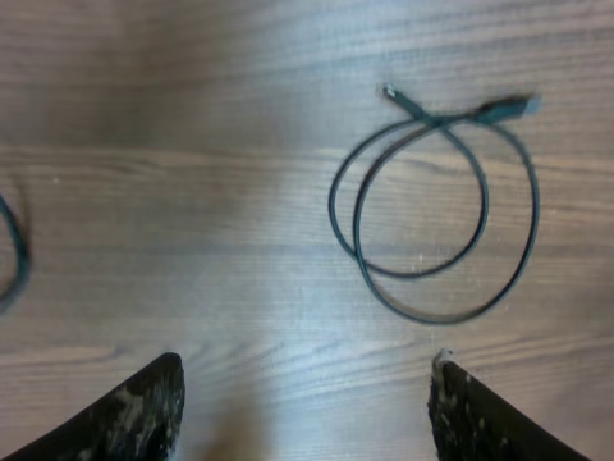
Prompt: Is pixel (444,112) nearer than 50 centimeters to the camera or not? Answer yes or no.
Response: Yes

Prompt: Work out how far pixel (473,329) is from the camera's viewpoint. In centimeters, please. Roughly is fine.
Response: ~36 centimeters

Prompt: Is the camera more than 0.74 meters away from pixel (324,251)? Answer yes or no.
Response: No

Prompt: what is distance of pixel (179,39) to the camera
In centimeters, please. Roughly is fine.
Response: ~26 centimeters

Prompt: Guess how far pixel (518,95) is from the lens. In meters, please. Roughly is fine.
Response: ~0.29 meters

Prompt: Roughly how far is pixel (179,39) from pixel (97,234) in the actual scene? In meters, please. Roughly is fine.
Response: ~0.15 meters

